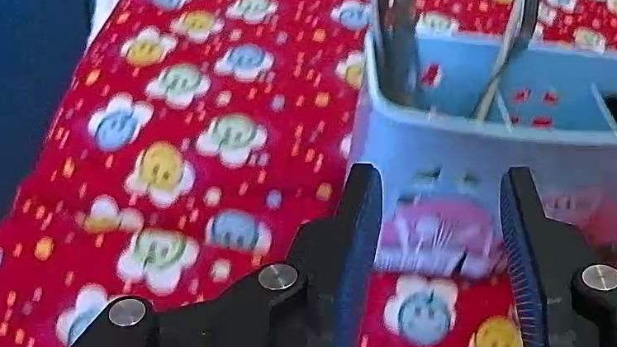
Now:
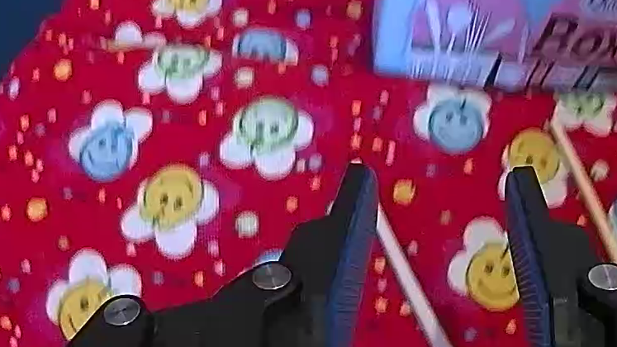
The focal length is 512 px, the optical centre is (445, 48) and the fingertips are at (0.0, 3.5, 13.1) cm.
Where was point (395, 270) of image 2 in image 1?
out of view
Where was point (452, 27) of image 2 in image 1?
[419, 234]
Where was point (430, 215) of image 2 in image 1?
out of view
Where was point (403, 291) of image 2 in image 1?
out of view
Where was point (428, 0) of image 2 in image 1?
[396, 214]
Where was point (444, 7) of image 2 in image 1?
[412, 220]
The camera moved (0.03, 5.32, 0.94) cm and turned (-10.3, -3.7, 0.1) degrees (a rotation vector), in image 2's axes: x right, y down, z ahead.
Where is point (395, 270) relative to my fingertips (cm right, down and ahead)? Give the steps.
In image 1: out of view, so can't triangulate
Estimated depth ≈ 17.8 cm
Right of the camera ≈ -1.9 cm
Down from the camera ≈ 8.3 cm
Offset = (right, down, depth) − fingertips = (-1.9, 8.3, 17.8) − (0.0, 3.5, 13.1) = (-1.9, 4.8, 4.7) cm
Would closing now pinch that exact spot? no
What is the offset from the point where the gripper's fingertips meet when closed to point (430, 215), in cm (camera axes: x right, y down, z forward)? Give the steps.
In image 1: out of view, so can't triangulate
Estimated depth ≈ 20.2 cm
Right of the camera ≈ -0.6 cm
Down from the camera ≈ 6.8 cm
Offset = (right, down, depth) − fingertips = (-0.6, 6.8, 20.2) − (0.0, 3.5, 13.1) = (-0.6, 3.3, 7.1) cm
Would closing now pinch that exact spot? no
